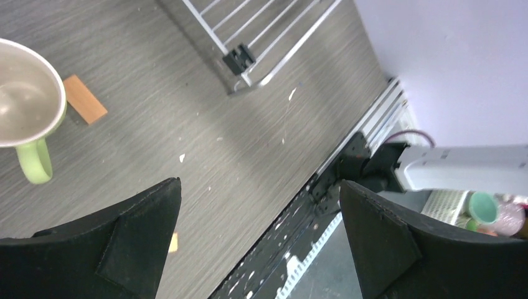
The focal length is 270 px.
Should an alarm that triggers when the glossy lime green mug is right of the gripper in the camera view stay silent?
yes
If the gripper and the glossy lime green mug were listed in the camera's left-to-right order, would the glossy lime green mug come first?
yes
